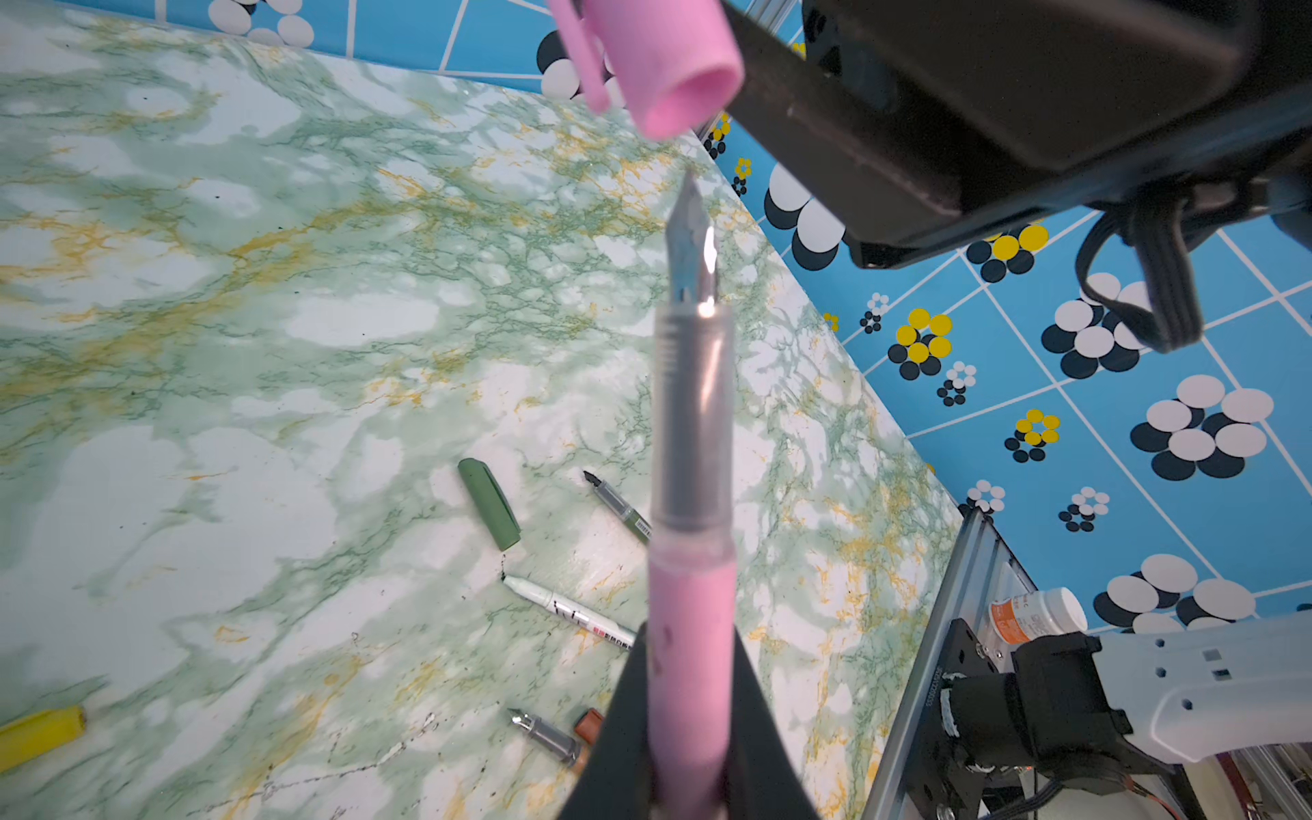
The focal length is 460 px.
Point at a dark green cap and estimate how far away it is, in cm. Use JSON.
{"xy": [485, 490], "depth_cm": 28.0}
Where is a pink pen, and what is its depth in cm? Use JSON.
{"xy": [694, 764], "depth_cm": 5.8}
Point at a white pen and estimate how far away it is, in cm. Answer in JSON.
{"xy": [571, 610], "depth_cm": 27.7}
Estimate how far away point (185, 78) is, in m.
0.308
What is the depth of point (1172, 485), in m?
0.534
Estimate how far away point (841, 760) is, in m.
0.342
